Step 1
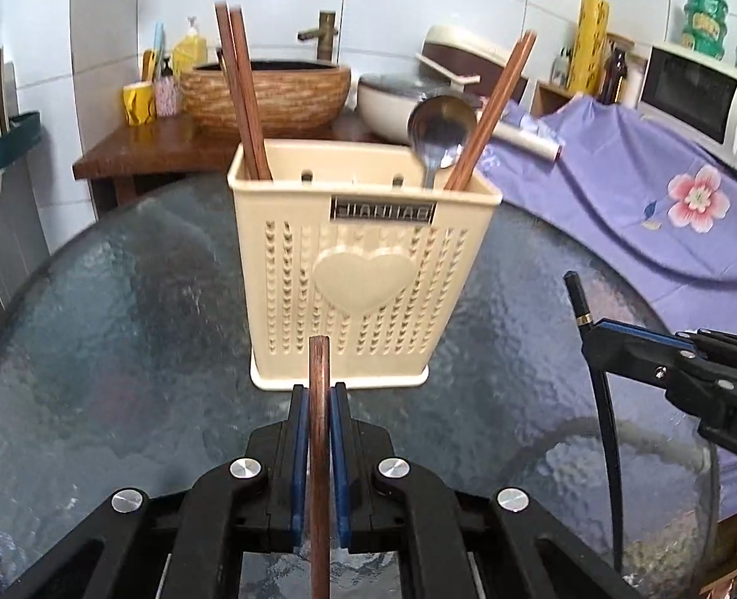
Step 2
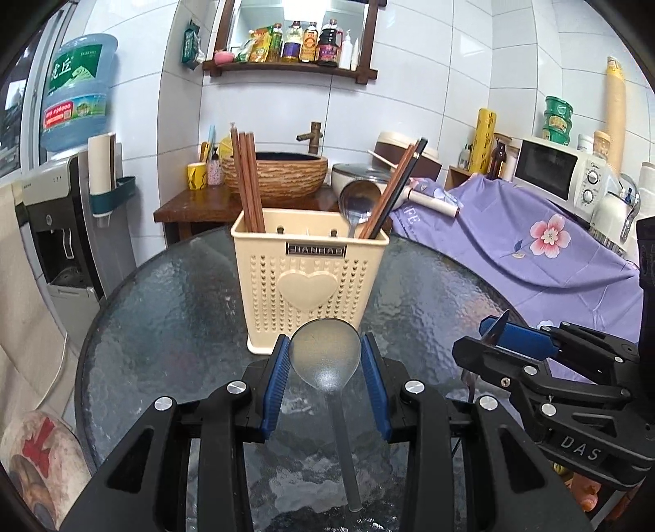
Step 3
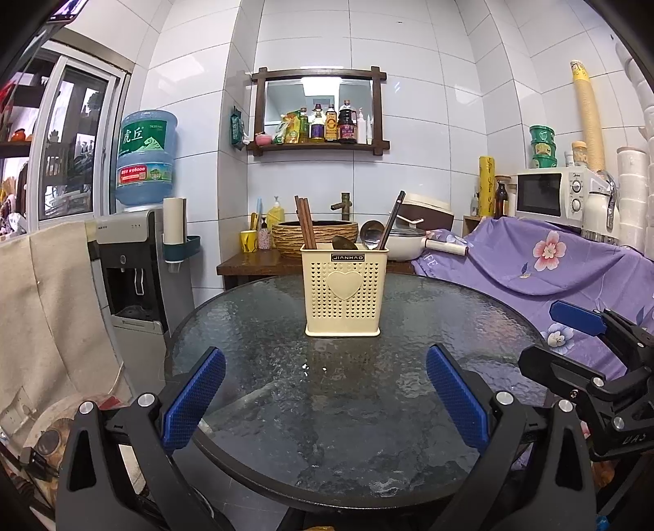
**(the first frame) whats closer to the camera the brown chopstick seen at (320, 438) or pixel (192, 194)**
the brown chopstick seen at (320, 438)

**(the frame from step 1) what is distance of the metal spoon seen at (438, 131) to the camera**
0.217 meters

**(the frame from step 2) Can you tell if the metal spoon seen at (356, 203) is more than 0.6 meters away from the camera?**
no

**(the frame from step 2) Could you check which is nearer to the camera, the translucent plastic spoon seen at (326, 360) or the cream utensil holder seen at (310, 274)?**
the translucent plastic spoon

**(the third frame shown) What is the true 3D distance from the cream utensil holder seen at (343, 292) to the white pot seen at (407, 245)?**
0.620 meters

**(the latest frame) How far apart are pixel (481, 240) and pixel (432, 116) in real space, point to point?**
0.806 meters

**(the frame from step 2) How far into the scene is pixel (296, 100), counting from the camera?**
0.922 meters

